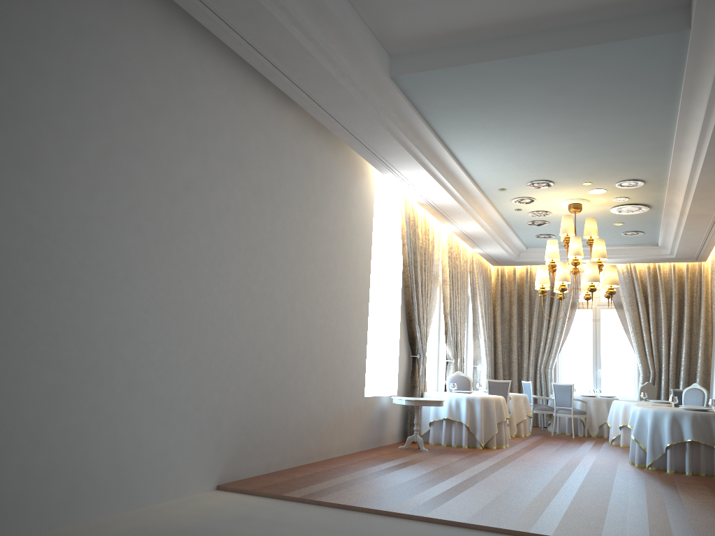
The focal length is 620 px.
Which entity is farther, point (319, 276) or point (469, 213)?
point (469, 213)

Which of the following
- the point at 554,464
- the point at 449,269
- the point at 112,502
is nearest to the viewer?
the point at 112,502

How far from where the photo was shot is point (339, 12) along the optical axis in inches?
221

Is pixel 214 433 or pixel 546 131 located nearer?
pixel 214 433

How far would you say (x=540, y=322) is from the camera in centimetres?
1584

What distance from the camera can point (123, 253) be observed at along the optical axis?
4831 mm

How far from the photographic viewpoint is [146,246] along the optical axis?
506cm

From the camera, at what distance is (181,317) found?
5.43 meters

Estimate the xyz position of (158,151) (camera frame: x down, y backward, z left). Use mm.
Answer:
(-977, -5205, 1676)

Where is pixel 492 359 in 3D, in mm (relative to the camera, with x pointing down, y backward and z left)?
(2339, -15772, -3441)

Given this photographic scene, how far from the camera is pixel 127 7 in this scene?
4.91m

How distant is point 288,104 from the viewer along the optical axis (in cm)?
721

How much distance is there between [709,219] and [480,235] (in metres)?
4.16

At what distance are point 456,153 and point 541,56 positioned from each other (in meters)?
2.90

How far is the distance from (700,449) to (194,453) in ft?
22.0

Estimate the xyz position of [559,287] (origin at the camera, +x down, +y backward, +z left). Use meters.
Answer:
(0.33, -10.36, -3.38)

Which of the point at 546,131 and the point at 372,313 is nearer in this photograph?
the point at 546,131

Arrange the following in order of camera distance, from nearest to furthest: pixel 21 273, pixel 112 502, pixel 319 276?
1. pixel 21 273
2. pixel 112 502
3. pixel 319 276

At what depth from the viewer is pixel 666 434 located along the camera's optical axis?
27.8 feet

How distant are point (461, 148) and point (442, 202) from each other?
191cm

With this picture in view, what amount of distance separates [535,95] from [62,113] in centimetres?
498

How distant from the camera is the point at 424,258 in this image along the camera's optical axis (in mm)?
11307

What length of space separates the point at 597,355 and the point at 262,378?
11.3 meters
